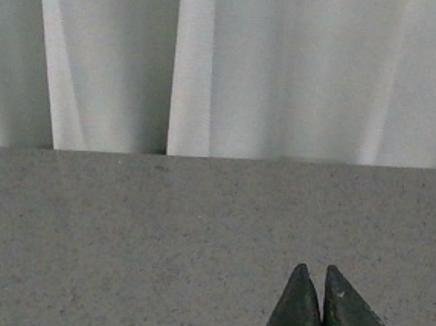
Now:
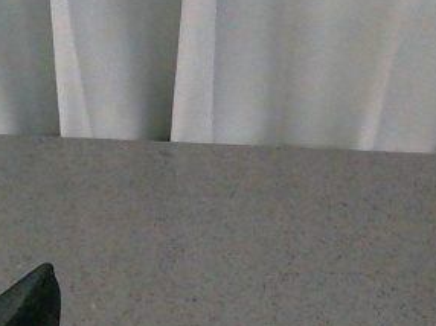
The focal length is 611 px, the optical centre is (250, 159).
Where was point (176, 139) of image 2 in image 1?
[172, 152]
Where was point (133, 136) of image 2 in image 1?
[128, 149]
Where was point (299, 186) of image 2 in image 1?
[299, 203]
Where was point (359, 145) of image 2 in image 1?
[360, 160]
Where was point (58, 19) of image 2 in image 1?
[51, 29]
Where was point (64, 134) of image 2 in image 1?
[57, 147]
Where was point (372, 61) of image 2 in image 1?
[374, 74]
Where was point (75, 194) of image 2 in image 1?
[67, 210]
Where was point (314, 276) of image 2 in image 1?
hidden
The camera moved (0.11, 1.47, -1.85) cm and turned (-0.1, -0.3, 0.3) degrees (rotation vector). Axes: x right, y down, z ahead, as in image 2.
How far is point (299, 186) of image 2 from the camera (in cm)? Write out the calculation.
In image 1: (299, 203)
Lens distortion: small
With the camera's turn undone = (299, 203) rotated by (0.1, 0.3, -0.3) degrees = (302, 202)
Disparity in y = 202 − 186 = 16 px
Pixels from centre = 202 − 159 = 43 px
Depth = (focal length × move down − pixels from centre × move ahead) / disparity = (611 × 1.47 − 43 × (-1.85)) / 16 = (898.17 − (-79.55)) / 16 = 977.72 / 16 = 61.1 cm
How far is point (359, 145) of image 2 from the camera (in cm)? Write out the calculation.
In image 1: (360, 160)
Lens distortion: small
With the camera's turn undone = (360, 160) rotated by (0.1, 0.3, -0.3) degrees = (363, 158)
Disparity in y = 158 − 145 = 13 px
Pixels from centre = 158 − 159 = -1 px
Depth = (focal length × move down − pixels from centre × move ahead) / disparity = (611 × 1.47 − (-1) × (-1.85)) / 13 = (898.17 − 1.85) / 13 = 896.32 / 13 = 68.9 cm
